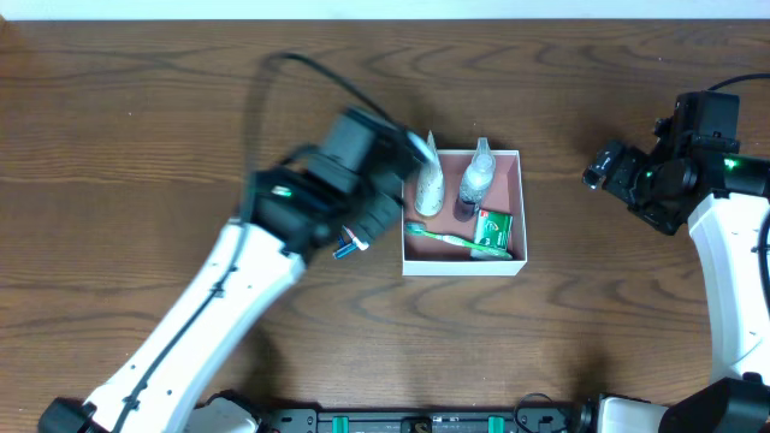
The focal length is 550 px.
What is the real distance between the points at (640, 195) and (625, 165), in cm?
4.6
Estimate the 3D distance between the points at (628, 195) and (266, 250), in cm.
47.7
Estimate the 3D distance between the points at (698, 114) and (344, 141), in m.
0.38
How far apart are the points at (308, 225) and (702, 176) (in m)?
0.37
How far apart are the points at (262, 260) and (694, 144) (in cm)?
45.3
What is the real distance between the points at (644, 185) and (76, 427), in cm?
62.0
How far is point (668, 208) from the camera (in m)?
0.63
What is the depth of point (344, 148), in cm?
49.8
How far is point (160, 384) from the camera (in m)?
0.40
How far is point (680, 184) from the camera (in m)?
0.53
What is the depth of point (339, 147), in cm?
49.9
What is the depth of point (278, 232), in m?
0.45
